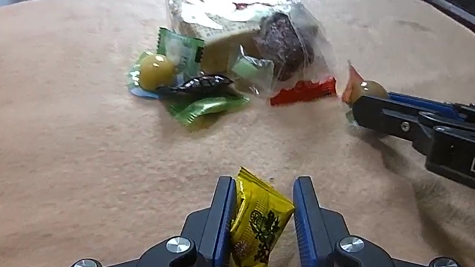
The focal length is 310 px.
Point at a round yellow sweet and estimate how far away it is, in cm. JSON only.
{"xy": [157, 70], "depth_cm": 19.4}
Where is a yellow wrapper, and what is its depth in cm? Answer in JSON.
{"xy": [263, 211], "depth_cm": 10.5}
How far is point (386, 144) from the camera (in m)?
0.184
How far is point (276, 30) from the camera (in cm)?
20.7
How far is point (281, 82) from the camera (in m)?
0.204
